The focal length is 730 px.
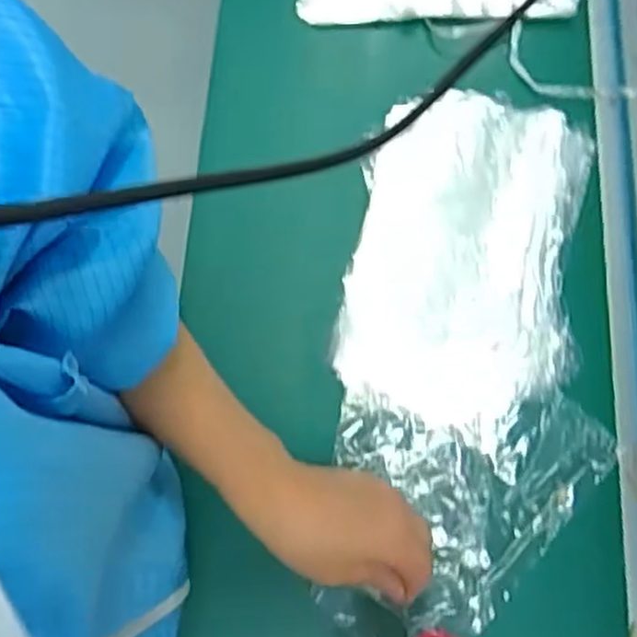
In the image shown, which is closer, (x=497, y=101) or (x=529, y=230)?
(x=529, y=230)

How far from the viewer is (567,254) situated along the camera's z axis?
1.724 feet

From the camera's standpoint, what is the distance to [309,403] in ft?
1.626

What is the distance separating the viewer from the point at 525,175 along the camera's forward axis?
0.526 meters

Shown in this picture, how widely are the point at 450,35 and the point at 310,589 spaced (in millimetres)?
427

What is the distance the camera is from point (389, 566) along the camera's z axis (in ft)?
1.321

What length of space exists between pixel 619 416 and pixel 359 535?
0.694 ft

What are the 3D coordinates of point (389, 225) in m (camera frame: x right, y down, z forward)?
(0.051, -0.066, 0.520)

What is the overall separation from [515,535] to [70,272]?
0.319 metres

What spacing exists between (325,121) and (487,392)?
24.2 cm

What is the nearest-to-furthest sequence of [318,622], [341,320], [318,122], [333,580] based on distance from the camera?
[333,580] < [318,622] < [341,320] < [318,122]

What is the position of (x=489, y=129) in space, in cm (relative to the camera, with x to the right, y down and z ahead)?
(12.6, -14.0, 54.4)

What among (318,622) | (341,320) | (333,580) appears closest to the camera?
(333,580)

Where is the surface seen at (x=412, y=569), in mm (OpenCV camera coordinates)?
(53, 142, 412)

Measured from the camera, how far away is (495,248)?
0.509 meters

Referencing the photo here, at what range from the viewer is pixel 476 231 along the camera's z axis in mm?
511

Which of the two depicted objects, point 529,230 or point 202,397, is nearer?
point 202,397

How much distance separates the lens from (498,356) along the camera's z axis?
0.494 metres

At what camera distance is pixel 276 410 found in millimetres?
497

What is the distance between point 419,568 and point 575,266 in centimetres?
24.6

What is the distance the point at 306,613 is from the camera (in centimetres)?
45.1

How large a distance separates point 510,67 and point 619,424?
29.2 centimetres

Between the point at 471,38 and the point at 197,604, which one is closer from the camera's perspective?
the point at 197,604
